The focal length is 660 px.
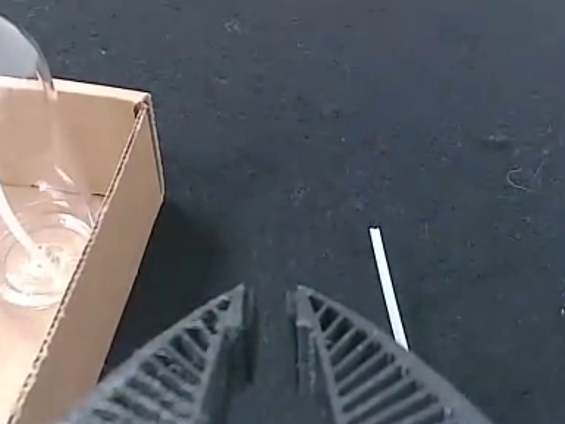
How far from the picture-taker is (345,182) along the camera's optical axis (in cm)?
27.7

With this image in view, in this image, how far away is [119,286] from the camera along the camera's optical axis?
0.753 feet

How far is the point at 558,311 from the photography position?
241mm

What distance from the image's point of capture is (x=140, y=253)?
0.249 meters

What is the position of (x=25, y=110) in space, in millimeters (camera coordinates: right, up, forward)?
(-68, 27, 180)

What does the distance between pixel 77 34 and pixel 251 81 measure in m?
0.092

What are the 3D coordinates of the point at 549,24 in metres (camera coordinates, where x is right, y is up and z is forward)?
(0.141, 0.099, 0.344)

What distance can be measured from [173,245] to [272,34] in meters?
0.134

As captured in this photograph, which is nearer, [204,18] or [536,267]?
[536,267]

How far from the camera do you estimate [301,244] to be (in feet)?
0.846

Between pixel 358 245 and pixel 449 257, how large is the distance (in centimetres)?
3.5

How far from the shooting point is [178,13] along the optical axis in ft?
1.120

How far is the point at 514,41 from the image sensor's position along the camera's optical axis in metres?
0.335

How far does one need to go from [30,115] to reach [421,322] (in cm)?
14.6

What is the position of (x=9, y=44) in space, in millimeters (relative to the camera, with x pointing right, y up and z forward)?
(-69, 43, 172)

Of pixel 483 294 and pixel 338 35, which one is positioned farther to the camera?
pixel 338 35

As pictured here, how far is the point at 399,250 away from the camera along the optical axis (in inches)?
10.11

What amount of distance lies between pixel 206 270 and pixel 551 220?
5.48 inches

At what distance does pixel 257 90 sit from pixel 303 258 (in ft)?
0.317

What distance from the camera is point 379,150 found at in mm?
289

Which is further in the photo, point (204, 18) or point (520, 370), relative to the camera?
point (204, 18)
